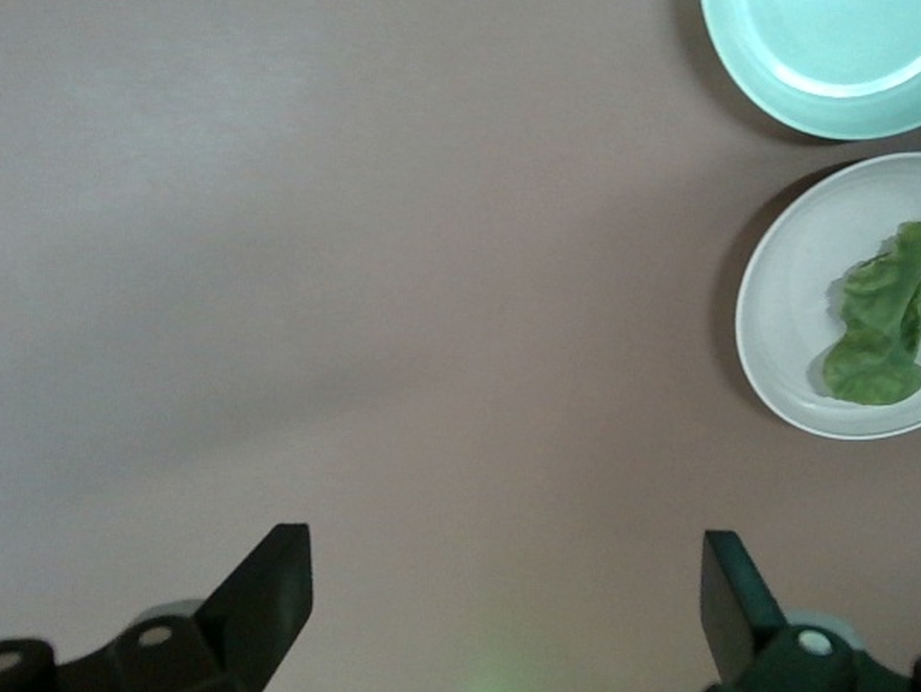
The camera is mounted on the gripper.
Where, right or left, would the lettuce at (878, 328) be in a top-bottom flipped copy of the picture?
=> right
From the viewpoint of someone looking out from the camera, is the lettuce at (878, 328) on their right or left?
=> right
